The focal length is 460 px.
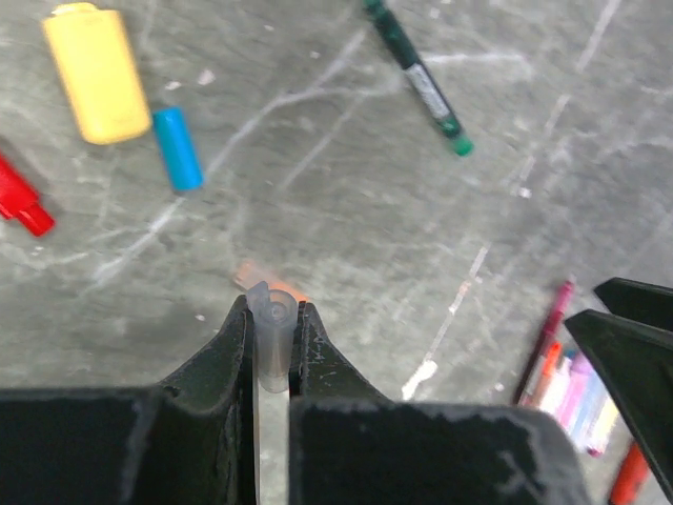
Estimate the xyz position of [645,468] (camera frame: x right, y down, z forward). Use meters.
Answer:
(0.316, 0.222, 0.485)

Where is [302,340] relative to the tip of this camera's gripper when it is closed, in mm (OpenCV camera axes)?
(9, 2, -44)

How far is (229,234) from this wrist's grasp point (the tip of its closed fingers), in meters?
0.063

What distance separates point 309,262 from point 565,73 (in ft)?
0.630

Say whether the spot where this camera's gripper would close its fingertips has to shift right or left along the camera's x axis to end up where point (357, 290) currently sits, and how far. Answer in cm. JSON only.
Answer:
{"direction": "right", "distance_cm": 2.8}

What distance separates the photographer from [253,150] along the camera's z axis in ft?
0.632

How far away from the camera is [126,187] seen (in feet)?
0.559

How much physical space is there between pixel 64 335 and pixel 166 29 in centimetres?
12.5

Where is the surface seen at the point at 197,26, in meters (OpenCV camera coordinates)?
(-0.053, -0.085, 0.167)

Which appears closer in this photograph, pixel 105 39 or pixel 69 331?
pixel 105 39

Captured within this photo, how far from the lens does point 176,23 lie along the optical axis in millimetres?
163

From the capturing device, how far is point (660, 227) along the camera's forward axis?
38.7 centimetres

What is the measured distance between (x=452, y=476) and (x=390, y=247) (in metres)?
0.217

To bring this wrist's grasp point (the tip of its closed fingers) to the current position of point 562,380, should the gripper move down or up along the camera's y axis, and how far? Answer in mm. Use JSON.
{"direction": "down", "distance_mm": 80}

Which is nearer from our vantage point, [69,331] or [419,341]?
[69,331]

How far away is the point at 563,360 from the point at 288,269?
0.838 ft

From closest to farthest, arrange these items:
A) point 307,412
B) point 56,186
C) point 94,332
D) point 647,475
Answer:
point 307,412, point 56,186, point 94,332, point 647,475

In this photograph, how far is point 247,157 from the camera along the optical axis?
19.2 cm

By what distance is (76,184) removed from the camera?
161 mm

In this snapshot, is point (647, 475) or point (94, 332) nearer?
point (94, 332)

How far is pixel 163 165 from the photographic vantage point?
0.575 ft

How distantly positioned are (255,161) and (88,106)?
70 mm

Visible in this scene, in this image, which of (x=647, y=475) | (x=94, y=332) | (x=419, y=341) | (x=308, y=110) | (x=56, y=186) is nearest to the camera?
(x=56, y=186)

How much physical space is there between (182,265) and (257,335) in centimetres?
9.8

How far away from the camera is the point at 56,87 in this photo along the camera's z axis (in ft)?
0.490

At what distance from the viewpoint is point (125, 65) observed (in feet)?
0.474

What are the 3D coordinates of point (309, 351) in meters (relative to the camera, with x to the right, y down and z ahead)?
(-0.006, 0.021, 0.097)
